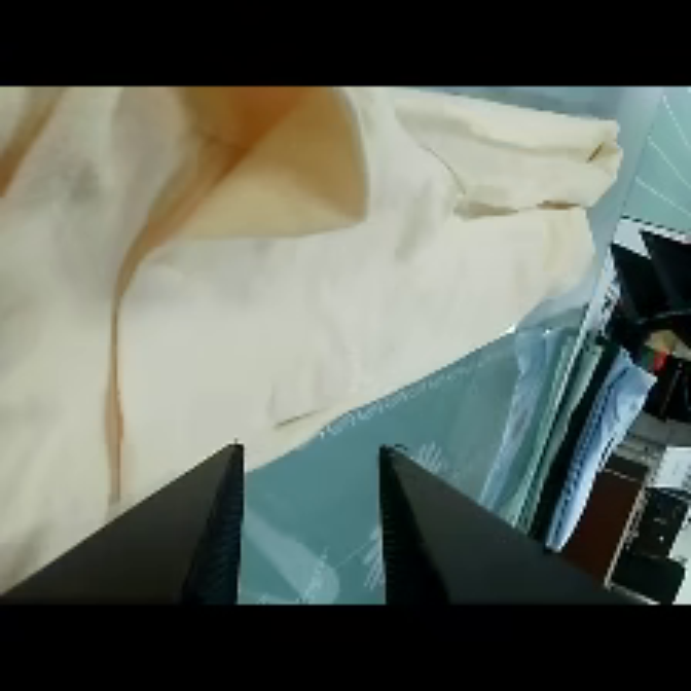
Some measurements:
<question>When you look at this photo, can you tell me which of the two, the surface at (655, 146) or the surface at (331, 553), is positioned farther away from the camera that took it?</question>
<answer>The surface at (655, 146).</answer>
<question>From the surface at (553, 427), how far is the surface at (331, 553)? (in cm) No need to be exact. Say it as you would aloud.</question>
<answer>Sixty-eight centimetres.</answer>
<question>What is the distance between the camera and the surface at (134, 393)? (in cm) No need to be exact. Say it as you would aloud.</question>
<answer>Twenty-four centimetres.</answer>
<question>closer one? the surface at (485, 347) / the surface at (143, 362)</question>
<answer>The surface at (143, 362).</answer>
